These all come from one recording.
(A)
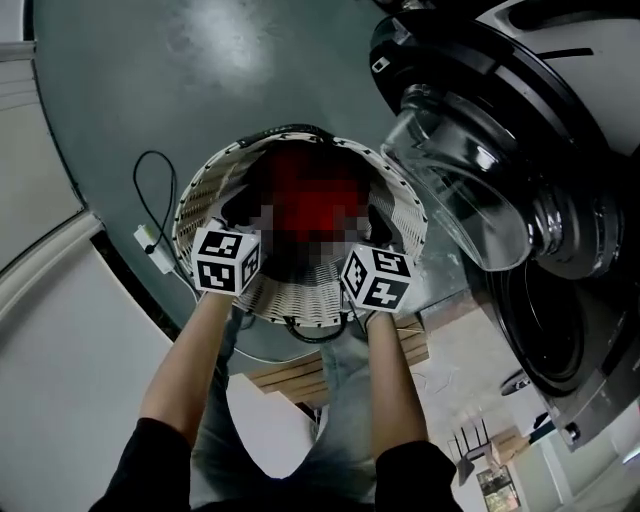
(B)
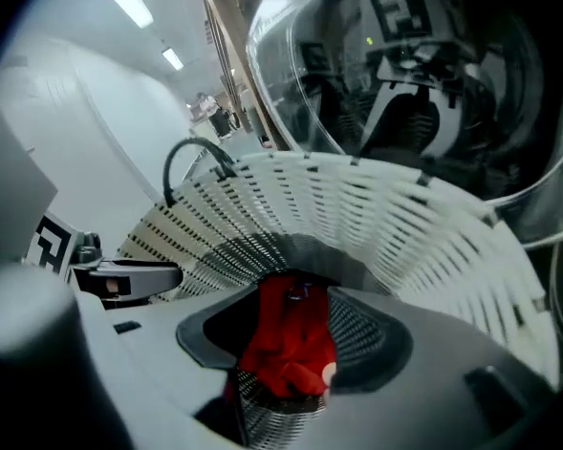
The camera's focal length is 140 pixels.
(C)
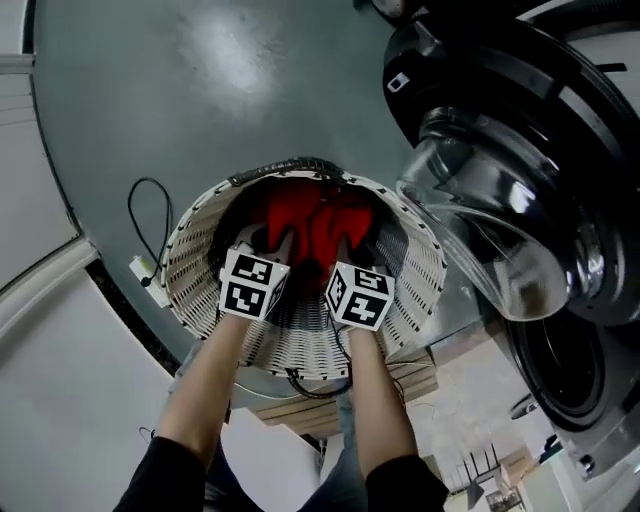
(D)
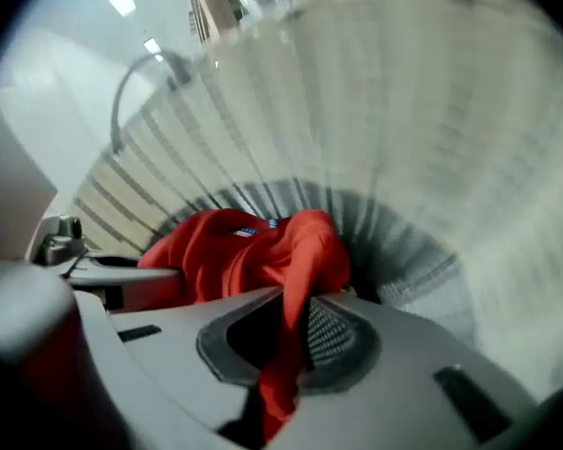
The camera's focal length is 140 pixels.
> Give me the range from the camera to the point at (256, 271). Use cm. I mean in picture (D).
about 12.4 centimetres
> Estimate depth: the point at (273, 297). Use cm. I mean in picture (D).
about 9.0 centimetres
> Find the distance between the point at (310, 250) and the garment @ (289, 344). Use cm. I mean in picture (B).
about 21.8 centimetres
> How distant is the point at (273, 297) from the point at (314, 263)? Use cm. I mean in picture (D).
about 3.6 centimetres
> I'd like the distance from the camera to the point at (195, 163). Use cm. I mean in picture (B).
about 243.6 centimetres
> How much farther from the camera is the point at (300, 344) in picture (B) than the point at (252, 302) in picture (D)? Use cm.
17.6 centimetres
